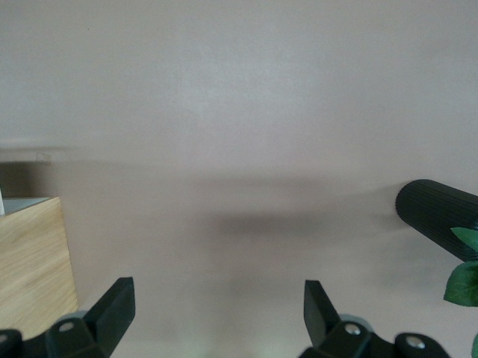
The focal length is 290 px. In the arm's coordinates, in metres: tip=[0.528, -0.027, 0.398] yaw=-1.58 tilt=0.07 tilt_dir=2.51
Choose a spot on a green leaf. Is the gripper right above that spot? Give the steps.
Green leaf: at (461, 285)
Going straight down, the gripper lands at: (241, 175)
Gap right in the image: about 0.269 m
Gap up in the image: about -0.101 m
Image right, in the arm's axes = (cos(yaw), sin(yaw)) = (cos(-1.58), sin(-1.58)) = (-0.009, -1.000)
Image up, in the arm's axes = (-sin(yaw), cos(yaw)) = (1.000, -0.009)
Move = gap right * image right + gap up * image up = 0.269 * (-0.009, -1.000) + (-0.101) * (1.000, -0.009) = (-0.103, -0.268) m
Target = tip + move = (0.528, -0.027) + (-0.103, -0.268) = (0.425, -0.295) m
Distance to move = sqrt((-0.103)^2 + (-0.268)^2) = 0.287 m
Lined up (within 0.02 m)? 0.287 >= 0.02, so no
